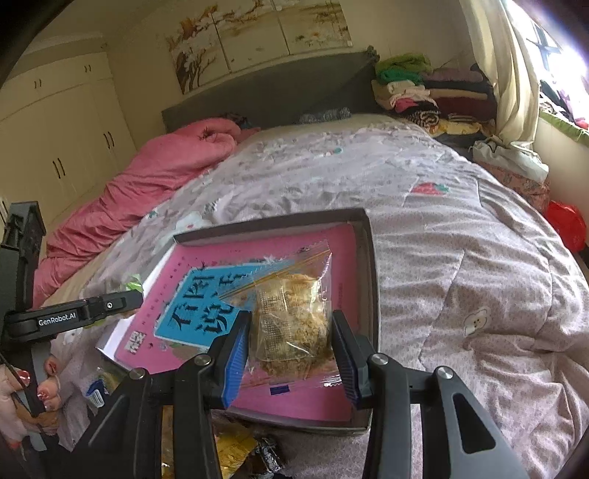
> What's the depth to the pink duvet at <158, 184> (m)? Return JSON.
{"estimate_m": 0.673}
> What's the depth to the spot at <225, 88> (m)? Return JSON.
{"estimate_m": 1.632}
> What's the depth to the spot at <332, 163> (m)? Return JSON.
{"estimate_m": 0.537}
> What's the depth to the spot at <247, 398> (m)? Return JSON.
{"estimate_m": 0.144}
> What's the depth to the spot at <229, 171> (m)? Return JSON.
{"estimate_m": 0.676}
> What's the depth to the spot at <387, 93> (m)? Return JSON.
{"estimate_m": 1.168}
